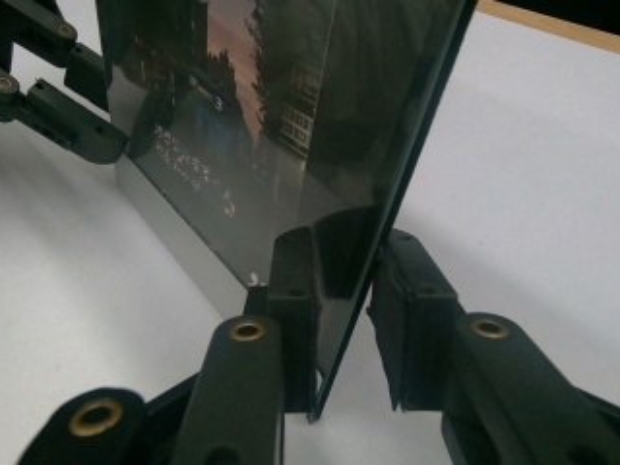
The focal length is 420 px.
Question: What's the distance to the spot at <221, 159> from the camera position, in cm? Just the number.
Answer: 12.2

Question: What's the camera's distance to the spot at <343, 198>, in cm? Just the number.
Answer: 8.4

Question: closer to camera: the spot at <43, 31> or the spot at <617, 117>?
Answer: spot at <43, 31>

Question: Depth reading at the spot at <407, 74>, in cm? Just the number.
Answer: 6.6

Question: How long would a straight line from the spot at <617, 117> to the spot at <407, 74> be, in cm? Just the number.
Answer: 27.7

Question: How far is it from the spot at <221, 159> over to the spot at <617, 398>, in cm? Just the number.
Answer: 15.8

